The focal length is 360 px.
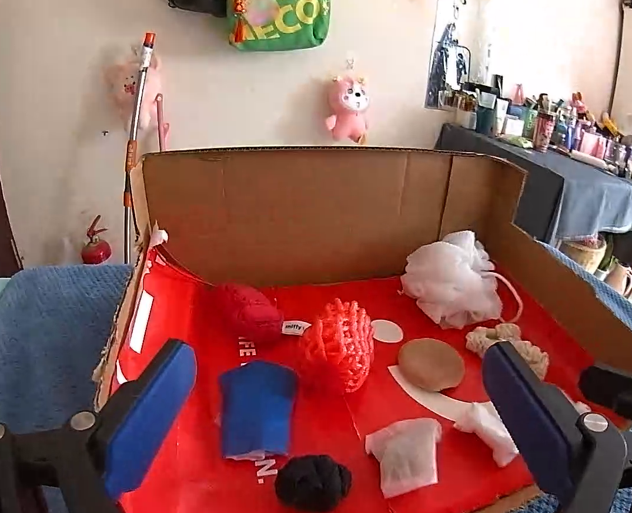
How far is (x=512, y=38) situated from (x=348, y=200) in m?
1.504

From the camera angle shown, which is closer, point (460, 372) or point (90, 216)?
point (460, 372)

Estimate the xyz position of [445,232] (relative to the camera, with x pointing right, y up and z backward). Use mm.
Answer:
(134, 24, -357)

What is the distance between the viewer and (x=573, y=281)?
254mm

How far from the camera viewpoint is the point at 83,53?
2.943 feet

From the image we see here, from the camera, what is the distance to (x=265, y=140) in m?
1.224

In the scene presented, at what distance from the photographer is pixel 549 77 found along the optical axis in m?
1.327

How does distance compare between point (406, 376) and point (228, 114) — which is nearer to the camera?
point (406, 376)

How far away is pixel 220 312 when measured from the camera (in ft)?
0.943

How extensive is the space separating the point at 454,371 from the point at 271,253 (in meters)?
0.186

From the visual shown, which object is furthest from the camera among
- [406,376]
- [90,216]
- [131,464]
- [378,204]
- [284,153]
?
[90,216]

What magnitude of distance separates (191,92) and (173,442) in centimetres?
115.6

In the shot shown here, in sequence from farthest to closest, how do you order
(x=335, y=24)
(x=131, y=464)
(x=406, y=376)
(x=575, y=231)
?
1. (x=335, y=24)
2. (x=575, y=231)
3. (x=406, y=376)
4. (x=131, y=464)

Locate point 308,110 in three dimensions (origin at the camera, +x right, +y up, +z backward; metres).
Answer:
(-0.029, 0.514, -1.205)

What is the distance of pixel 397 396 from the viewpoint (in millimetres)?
238

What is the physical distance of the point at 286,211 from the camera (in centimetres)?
30.9

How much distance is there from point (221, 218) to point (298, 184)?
0.071 meters

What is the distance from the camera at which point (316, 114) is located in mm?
1218

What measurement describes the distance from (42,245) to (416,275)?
1.510 meters

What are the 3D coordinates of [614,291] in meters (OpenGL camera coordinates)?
(0.398, -0.053, -0.363)

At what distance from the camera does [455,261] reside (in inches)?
11.49

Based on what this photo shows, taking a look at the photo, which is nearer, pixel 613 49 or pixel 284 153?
pixel 284 153

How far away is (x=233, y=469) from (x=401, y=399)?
0.403ft
